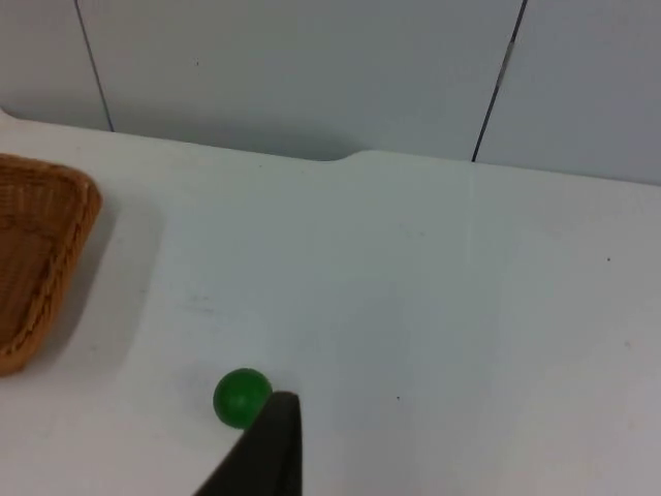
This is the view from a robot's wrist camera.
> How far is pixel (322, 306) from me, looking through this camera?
56.1 cm.
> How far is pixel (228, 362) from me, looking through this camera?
52.0 cm.
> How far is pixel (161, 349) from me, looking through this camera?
52.3 cm.
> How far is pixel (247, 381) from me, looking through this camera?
46.8 cm.
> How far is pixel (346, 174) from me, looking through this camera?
66.9 cm.
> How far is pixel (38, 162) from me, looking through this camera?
57.0 cm.
